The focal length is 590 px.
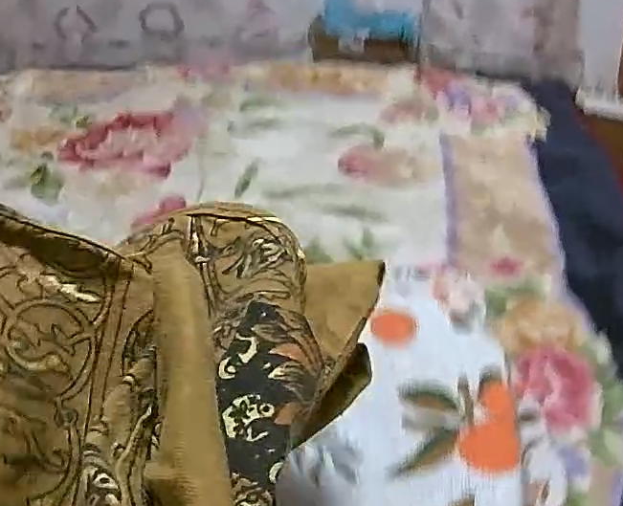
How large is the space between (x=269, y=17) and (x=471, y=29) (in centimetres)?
64.2

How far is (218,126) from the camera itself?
1062 millimetres

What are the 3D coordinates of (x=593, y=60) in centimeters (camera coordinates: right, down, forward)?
(97.7, -66.3, 178.2)

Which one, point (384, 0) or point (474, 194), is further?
point (384, 0)

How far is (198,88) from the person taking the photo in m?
1.212

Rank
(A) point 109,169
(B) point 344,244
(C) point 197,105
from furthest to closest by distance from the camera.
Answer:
(C) point 197,105 > (A) point 109,169 > (B) point 344,244

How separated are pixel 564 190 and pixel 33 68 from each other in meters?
1.858

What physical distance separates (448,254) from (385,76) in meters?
0.582

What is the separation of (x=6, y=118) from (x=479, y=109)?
0.974 meters

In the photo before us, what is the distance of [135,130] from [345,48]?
783 millimetres

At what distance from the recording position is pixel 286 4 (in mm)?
1788

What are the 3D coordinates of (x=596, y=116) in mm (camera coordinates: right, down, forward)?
(916, -447, 1698)

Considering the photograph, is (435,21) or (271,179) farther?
(435,21)

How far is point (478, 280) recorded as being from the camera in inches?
28.60

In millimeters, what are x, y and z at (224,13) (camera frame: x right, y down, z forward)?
(-253, -785, 1817)

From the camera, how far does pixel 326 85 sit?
119.1 centimetres

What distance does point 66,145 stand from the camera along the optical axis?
3.406ft

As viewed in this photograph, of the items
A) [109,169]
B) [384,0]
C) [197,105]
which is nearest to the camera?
[109,169]

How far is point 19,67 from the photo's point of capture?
1.954m

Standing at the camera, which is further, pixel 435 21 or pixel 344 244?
pixel 435 21

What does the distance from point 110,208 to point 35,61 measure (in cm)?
144.0

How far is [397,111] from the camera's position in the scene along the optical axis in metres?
1.100

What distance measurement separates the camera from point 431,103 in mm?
1125
